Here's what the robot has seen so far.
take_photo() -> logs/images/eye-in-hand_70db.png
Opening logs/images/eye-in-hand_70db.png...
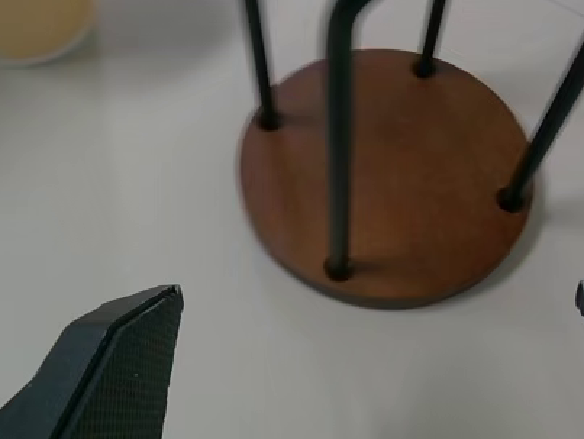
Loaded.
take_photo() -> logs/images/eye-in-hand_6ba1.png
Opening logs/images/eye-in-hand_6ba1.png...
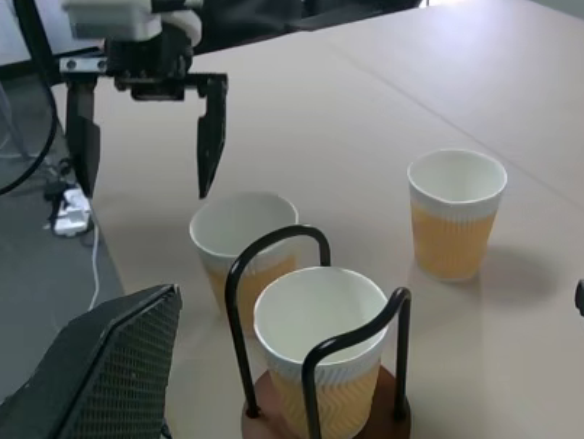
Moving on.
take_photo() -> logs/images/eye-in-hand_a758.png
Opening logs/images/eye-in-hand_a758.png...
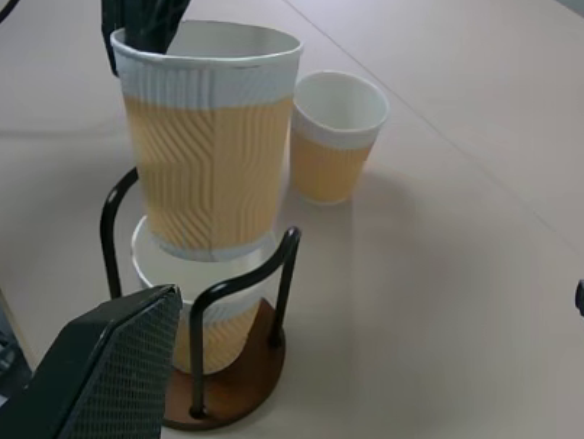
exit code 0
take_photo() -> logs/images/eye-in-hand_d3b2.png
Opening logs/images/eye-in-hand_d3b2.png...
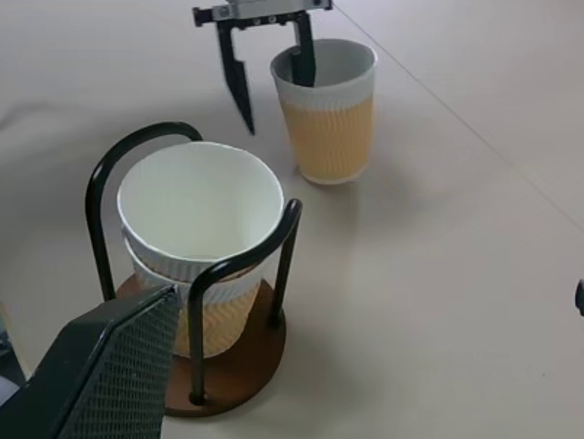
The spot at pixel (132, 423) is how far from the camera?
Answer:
I'd estimate 3.1 inches.
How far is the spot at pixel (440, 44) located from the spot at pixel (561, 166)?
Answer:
Roughly 7.1 inches.
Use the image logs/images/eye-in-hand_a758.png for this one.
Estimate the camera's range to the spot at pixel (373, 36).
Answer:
I'd estimate 24.7 inches.
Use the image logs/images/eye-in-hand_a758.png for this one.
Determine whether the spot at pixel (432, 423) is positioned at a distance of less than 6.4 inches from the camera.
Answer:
No
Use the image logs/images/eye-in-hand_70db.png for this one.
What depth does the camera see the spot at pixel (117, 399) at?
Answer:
Depth: 2.8 inches.
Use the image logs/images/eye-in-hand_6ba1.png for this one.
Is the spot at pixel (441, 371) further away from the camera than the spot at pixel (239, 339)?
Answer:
Yes
